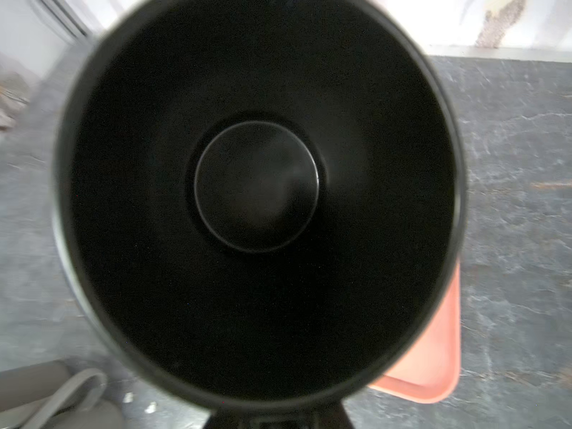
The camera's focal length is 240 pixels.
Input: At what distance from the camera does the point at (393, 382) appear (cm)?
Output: 23.1
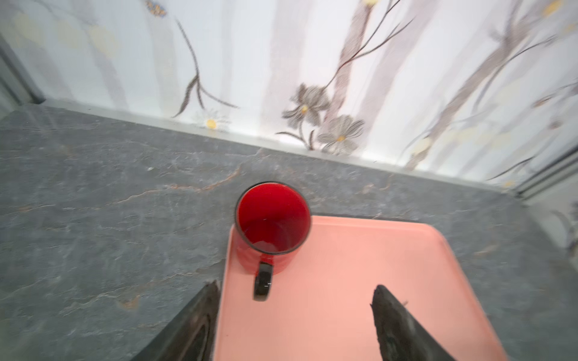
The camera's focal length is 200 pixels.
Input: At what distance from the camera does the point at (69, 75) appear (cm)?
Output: 35.5
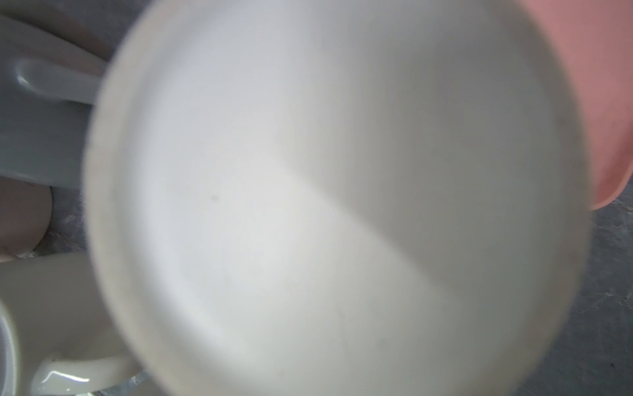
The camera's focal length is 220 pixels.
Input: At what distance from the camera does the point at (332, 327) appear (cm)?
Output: 7.9
